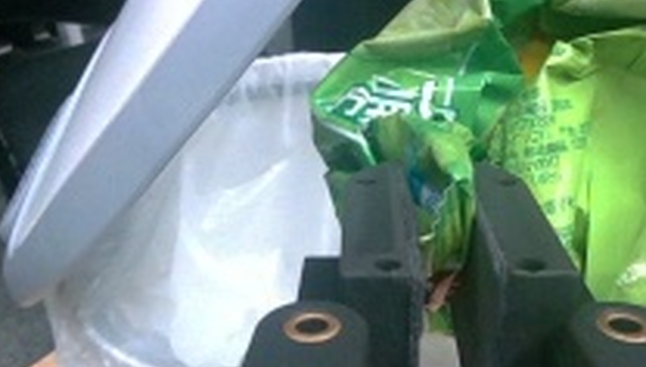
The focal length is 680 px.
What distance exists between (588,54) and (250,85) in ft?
0.667

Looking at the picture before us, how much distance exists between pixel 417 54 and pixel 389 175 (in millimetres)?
37

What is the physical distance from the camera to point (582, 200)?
0.395 ft

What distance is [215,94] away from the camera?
0.116m

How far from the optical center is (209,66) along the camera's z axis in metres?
0.114

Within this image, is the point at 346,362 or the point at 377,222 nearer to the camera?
the point at 346,362

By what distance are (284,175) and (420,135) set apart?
22.8cm

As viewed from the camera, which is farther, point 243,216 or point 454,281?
point 243,216

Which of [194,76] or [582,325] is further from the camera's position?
[194,76]

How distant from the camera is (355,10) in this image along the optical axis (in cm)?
178.2

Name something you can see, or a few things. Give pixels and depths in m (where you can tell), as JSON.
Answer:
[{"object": "wrapper", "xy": [641, 119], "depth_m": 0.123}, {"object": "liner", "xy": [191, 259]}, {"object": "raised lid", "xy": [203, 13], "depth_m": 0.111}]

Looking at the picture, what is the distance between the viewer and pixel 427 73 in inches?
5.02

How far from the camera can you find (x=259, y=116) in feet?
1.035

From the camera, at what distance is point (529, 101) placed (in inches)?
4.74

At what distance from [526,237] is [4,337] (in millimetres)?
1354

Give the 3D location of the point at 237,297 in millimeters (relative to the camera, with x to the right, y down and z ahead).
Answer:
(-39, 53, 316)

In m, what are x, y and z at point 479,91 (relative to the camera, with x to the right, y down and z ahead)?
(0.029, -0.017, 0.122)

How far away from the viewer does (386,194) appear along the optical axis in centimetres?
9.6
